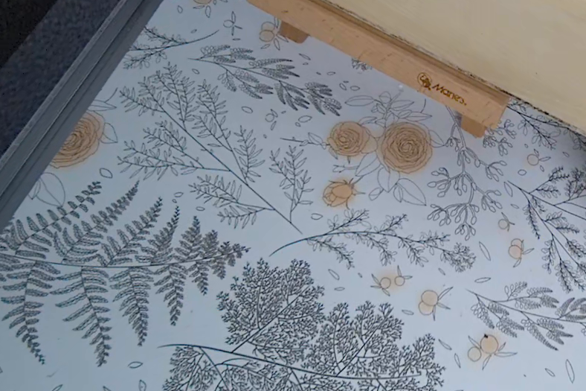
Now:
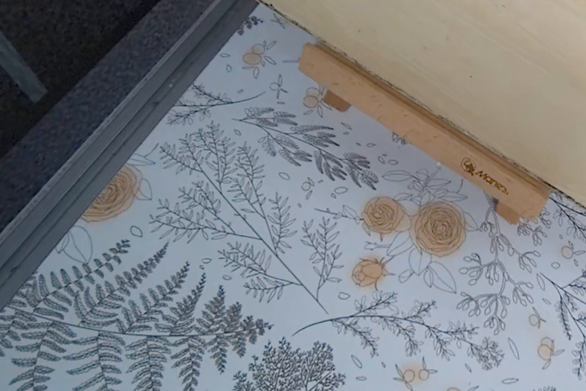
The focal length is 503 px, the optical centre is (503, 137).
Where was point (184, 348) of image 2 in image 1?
[165, 276]
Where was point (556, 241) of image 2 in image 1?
[522, 150]
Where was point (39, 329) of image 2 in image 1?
[23, 269]
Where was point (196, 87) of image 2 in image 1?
[149, 30]
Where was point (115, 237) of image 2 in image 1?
[86, 180]
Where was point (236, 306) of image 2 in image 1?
[212, 234]
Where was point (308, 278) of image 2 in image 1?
[280, 203]
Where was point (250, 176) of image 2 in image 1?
[213, 112]
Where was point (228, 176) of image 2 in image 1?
[191, 114]
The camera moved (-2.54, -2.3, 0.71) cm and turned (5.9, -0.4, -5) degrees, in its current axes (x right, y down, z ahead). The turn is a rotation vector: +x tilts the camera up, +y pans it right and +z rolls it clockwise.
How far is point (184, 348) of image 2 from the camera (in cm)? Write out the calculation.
Match in image 1: (165, 276)
Lens distortion: small, but non-square pixels can throw off triangulation
Depth ≈ 29.2 cm
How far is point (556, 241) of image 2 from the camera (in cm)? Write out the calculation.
Match in image 1: (522, 150)
Lens distortion: small, but non-square pixels can throw off triangulation
Depth ≈ 38.1 cm
